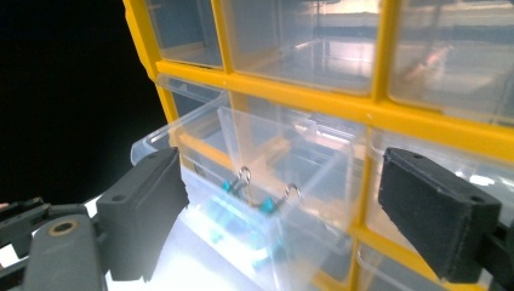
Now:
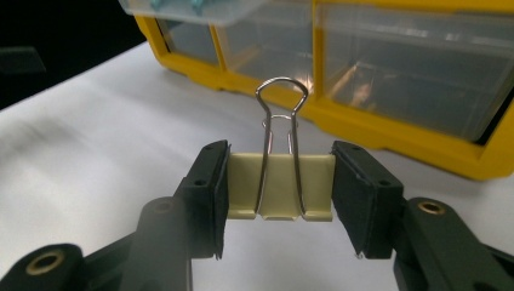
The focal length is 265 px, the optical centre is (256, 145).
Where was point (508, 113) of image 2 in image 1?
out of view
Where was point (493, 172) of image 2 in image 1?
out of view
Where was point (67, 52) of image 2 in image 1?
[94, 127]
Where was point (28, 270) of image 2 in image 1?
on the gripper
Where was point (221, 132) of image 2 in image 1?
out of view
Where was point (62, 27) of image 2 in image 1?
[94, 106]
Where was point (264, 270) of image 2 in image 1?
out of view
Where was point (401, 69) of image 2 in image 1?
out of view
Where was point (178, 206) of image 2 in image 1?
on the gripper
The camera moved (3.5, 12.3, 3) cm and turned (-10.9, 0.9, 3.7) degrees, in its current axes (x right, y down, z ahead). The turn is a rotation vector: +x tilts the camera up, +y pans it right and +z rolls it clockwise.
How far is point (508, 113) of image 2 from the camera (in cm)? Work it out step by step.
Match in image 1: out of view, so can't triangulate
Depth by eye ≈ 13.6 cm
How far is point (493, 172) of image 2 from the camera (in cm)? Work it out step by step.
Match in image 1: out of view, so can't triangulate
Depth by eye ≈ 15.9 cm
